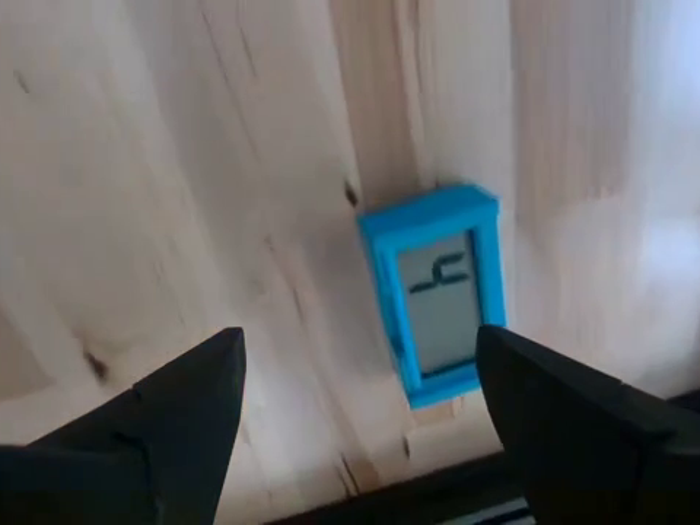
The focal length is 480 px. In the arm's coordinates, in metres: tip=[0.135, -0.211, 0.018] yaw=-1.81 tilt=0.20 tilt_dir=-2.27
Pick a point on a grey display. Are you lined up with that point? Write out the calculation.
Grey display: at (438, 264)
Spot straight below the gripper: (343, 277)
Gap right in the image ≈ 0.024 m
Gap up in the image ≈ 0.008 m
Image right, in the arm's axes = (cos(yaw), sin(yaw)) = (cos(-1.81), sin(-1.81)) = (-0.237, -0.972)
Image up, in the arm's axes = (-sin(yaw), cos(yaw)) = (0.972, -0.237)
Move = gap right * image right + gap up * image up = 0.024 * (-0.237, -0.972) + 0.008 * (0.972, -0.237) = (0.002, -0.025) m
Target = tip + move = (0.135, -0.211) + (0.002, -0.025) = (0.137, -0.236) m
Length of the move = sqrt(0.002^2 + (-0.025)^2) = 0.025 m
Lined up (within 0.02 m)? 0.025 >= 0.02, so no
